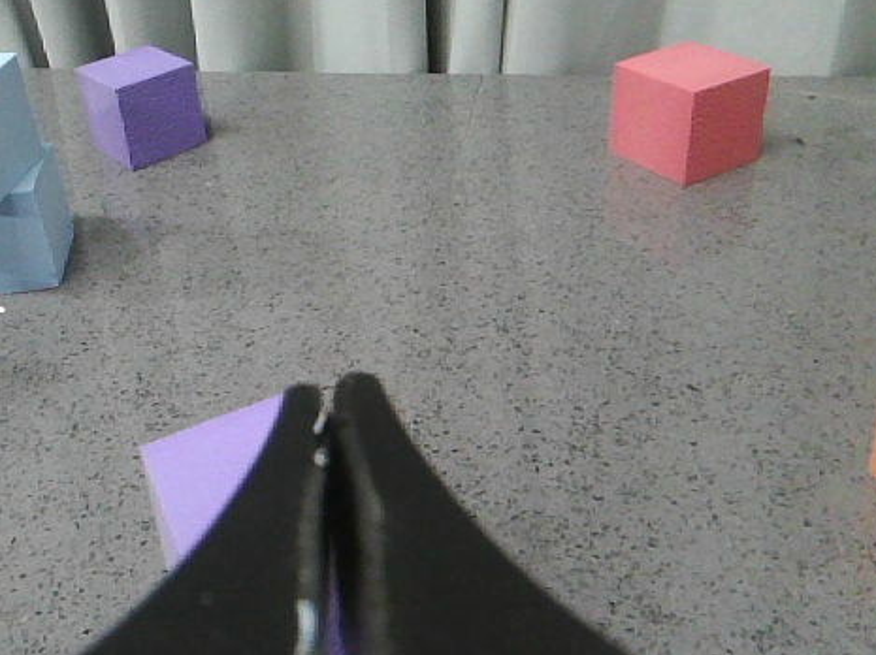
Query: Teleop here, how wide is the purple cube at column 138, row 91 so I can set the jaws?
Result: 76 mm
Query: What is the depth value of the purple cube at column 138, row 91?
Result: 603 mm
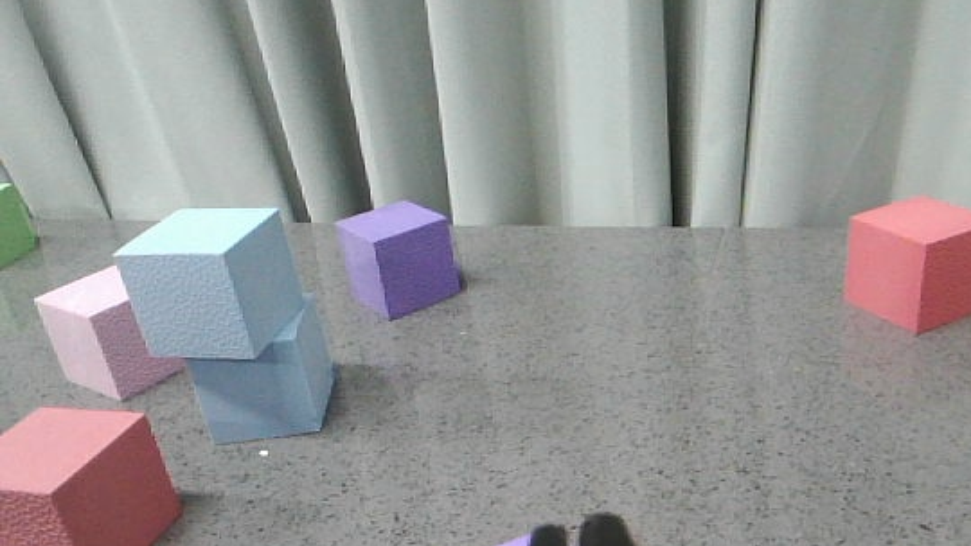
Query: What is the depth value of the purple cube at column 398, row 245?
Result: 605 mm
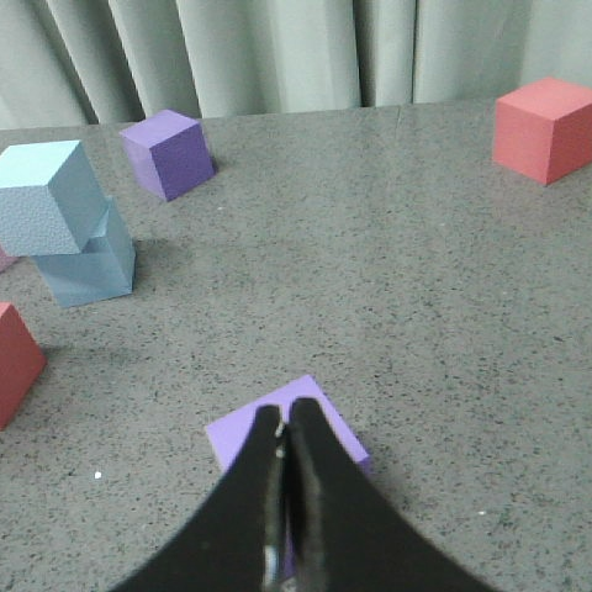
Query: What is the depth value of the smooth blue block at column 41, row 200?
Result: 415 mm
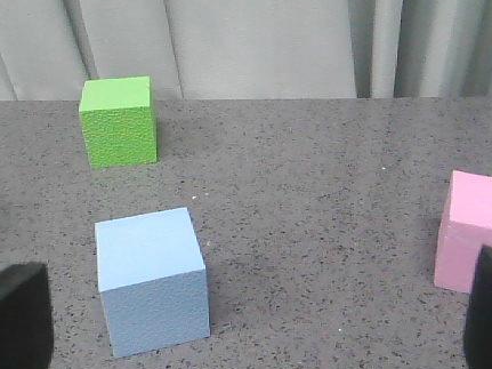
Query: What is the depth value of the smooth blue block at column 153, row 280?
Result: 318 mm
